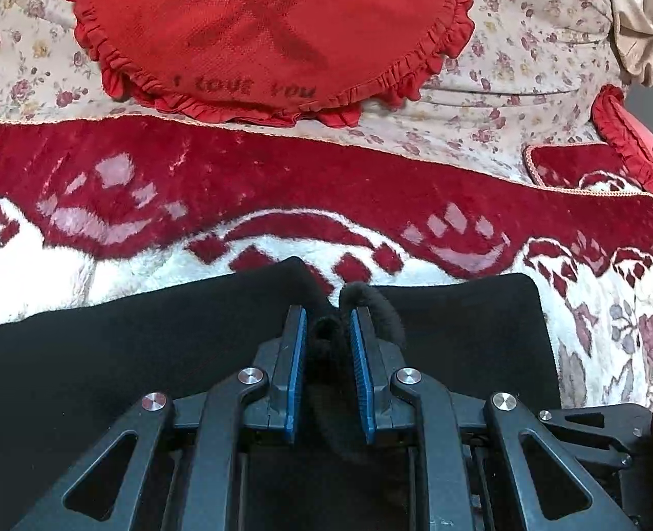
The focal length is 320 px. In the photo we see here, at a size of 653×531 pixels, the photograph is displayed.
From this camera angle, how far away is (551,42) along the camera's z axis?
382mm

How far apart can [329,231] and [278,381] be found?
0.441 ft

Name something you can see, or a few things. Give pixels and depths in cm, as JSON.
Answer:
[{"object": "round red frilled cushion", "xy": [264, 10], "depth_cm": 18.5}]

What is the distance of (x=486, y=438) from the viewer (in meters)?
0.07

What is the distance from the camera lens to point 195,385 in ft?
0.39

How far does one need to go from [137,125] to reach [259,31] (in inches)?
4.90

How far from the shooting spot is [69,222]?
13.8cm

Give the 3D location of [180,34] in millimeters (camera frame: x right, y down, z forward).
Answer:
(-120, -184, 184)

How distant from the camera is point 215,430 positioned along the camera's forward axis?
6.1 centimetres

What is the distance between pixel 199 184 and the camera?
0.19 m

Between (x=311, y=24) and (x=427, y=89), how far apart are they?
224 millimetres

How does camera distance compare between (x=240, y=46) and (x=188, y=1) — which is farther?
(x=240, y=46)

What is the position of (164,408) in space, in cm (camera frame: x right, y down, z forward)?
(-4.0, 3.7, 6.6)

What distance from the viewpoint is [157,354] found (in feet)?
0.39

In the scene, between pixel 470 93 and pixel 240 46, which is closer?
pixel 240 46

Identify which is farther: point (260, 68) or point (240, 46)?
point (260, 68)

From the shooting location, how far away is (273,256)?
180mm

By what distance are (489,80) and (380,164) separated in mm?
300
